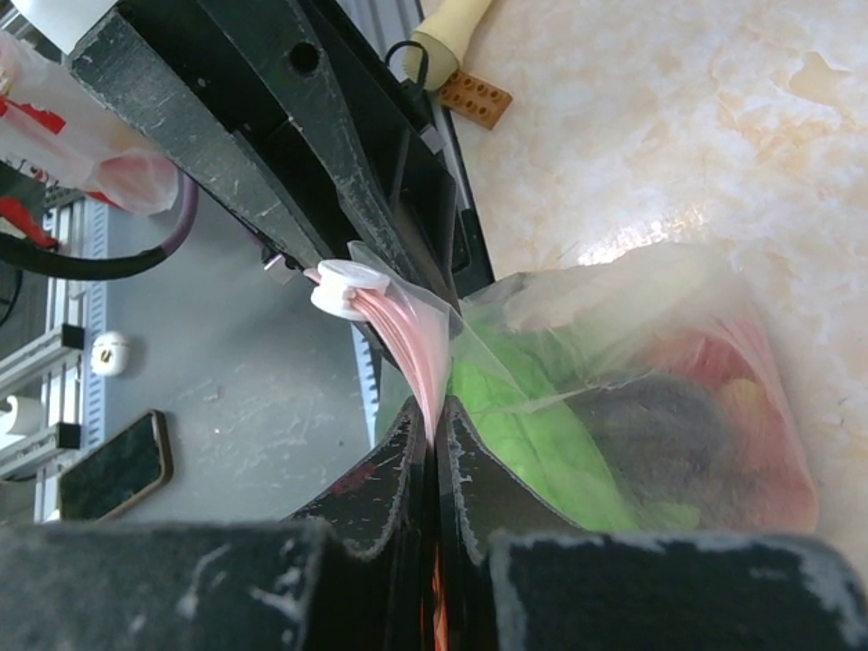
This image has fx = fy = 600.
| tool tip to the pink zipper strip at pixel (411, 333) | 2.2 centimeters. |
